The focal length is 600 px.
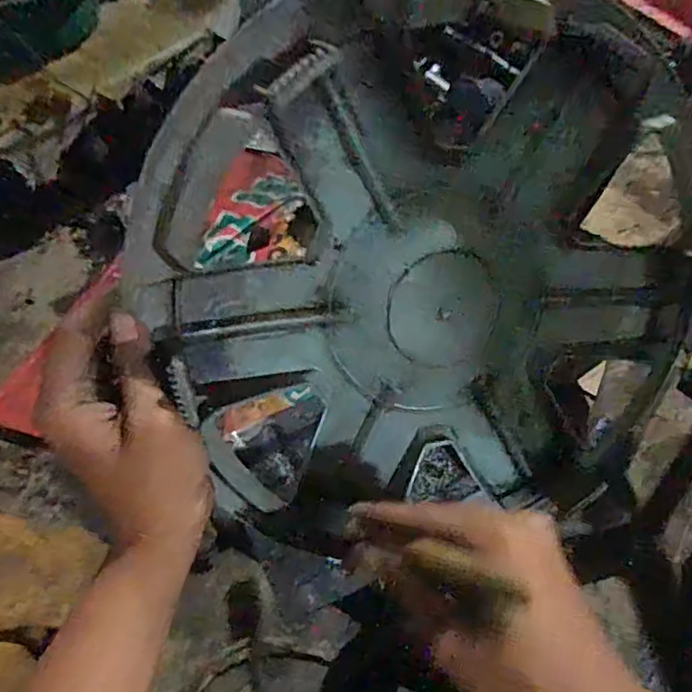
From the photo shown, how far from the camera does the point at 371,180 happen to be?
0.34m

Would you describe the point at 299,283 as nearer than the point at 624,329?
Yes

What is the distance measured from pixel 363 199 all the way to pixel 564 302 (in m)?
0.16

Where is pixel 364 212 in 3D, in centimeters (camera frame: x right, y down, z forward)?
(1.1, -7.5, 35.1)

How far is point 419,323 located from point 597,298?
0.410ft

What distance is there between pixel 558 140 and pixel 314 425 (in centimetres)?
22.5

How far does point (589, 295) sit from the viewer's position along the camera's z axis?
40.2 centimetres

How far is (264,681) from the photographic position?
77.2 centimetres

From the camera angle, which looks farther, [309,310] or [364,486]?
[364,486]

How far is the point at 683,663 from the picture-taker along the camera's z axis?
2.427 ft

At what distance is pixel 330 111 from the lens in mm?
322

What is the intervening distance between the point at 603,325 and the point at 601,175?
0.10 m

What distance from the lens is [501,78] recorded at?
34.2cm

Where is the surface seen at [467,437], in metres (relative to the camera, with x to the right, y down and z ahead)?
(0.087, 0.065, 0.421)

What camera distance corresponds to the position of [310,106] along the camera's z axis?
317 millimetres

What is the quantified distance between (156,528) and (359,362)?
154 mm

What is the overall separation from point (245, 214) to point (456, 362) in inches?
6.64

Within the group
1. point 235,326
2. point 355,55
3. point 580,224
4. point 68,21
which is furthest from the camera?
point 68,21

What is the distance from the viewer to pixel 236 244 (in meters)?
0.33

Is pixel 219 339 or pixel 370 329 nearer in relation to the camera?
pixel 219 339

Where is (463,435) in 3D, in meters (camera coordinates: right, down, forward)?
(0.084, 0.064, 0.420)

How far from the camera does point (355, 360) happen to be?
0.38 meters

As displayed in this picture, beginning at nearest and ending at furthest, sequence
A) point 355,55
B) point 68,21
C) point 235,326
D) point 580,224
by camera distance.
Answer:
1. point 355,55
2. point 235,326
3. point 580,224
4. point 68,21
